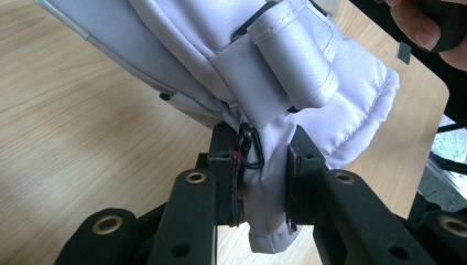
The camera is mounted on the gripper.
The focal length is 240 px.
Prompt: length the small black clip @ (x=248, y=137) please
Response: 1.6cm

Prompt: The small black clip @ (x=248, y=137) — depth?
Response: 8.4cm

